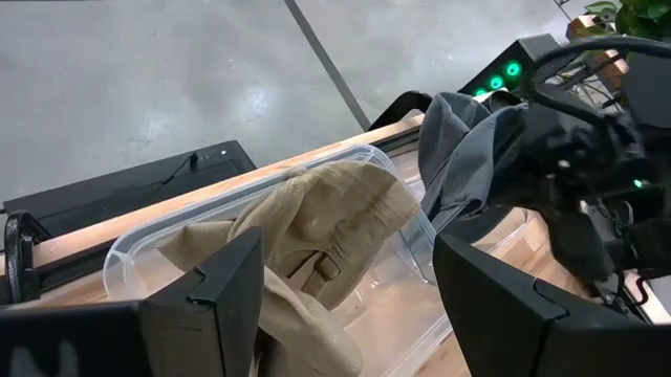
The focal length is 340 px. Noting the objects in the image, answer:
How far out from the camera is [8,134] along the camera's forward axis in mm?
1051

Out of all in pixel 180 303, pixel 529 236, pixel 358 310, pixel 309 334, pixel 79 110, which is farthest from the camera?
pixel 79 110

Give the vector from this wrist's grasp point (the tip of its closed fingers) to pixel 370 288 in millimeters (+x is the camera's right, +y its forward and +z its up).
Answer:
(33, 338, -109)

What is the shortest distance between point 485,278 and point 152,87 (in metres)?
1.52

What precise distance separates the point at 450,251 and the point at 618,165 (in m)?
0.27

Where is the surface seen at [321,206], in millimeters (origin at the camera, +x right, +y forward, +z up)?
(-13, 266, -12)

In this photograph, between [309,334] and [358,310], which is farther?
[358,310]

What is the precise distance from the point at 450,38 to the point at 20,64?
2.45 meters

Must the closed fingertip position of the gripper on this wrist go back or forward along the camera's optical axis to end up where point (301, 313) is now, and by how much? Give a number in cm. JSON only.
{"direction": "forward", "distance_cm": 5.8}

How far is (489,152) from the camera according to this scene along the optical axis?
333 millimetres

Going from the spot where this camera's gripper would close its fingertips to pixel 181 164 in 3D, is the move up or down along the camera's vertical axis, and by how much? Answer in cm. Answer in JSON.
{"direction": "up", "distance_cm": 8.1}

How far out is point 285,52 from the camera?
5.579 feet

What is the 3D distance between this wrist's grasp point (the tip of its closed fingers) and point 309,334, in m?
0.08

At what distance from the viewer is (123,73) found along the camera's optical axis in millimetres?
1285

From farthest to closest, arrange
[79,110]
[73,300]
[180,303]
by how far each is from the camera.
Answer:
[79,110]
[73,300]
[180,303]

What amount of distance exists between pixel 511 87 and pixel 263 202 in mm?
2027

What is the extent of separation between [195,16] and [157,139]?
68.0cm

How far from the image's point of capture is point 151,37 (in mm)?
1401

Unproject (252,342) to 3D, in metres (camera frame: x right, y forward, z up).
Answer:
(-0.019, 0.075, -0.033)

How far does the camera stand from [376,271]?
463 mm

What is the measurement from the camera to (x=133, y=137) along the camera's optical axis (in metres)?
1.21

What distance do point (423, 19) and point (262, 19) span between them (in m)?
1.28

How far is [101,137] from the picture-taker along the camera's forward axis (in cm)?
116.5

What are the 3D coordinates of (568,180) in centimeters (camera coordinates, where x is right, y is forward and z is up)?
(20.3, 29.5, 1.0)

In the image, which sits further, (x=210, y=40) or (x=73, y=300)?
(x=210, y=40)

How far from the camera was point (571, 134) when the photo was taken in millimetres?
281

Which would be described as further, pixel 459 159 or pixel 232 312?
pixel 459 159
